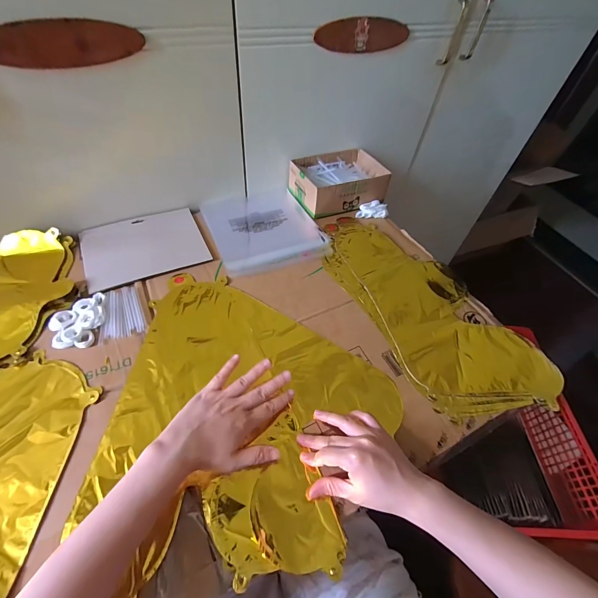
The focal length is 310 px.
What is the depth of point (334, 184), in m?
0.664
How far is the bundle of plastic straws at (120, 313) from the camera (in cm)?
46.6
